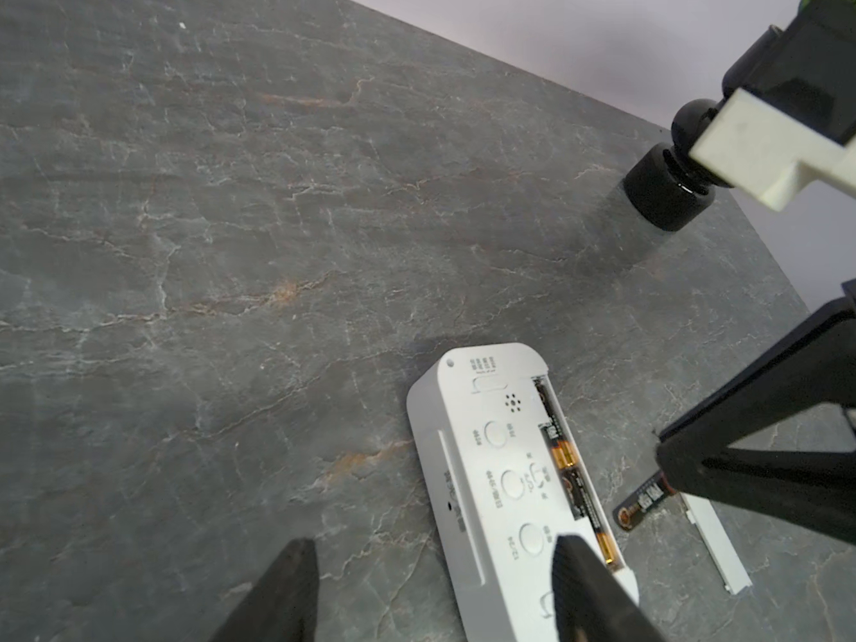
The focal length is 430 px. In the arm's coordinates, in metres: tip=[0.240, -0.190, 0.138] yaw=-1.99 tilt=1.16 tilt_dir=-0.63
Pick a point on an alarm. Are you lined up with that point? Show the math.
Alarm: pixel (499, 511)
Spot straight below the gripper: (299, 612)
Offset right in the picture ≈ 0.071 m
Offset up in the picture ≈ 0.034 m
Picture right, in the arm's axes = (cos(yaw), sin(yaw)) = (cos(-1.99), sin(-1.99)) = (-0.407, -0.913)
Picture up, in the arm's axes = (-sin(yaw), cos(yaw)) = (0.913, -0.407)
Move = offset right × picture right + offset up × picture up = 0.071 × (-0.407, -0.913) + 0.034 × (0.913, -0.407) = (0.002, -0.079) m
Target = tip + move = (0.240, -0.190) + (0.002, -0.079) = (0.242, -0.269) m
Distance to move = √(0.002² + (-0.079)²) = 0.079 m
Lined up (within 0.02 m)? 0.079 ≥ 0.02, so no
